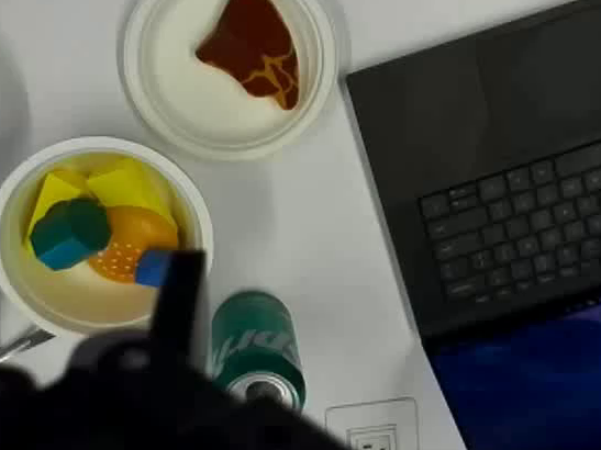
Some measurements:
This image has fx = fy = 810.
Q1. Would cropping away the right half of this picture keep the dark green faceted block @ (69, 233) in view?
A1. Yes.

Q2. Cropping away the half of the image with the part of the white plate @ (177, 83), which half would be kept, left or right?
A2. Right.

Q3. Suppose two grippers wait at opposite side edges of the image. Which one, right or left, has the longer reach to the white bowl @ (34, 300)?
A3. Right.

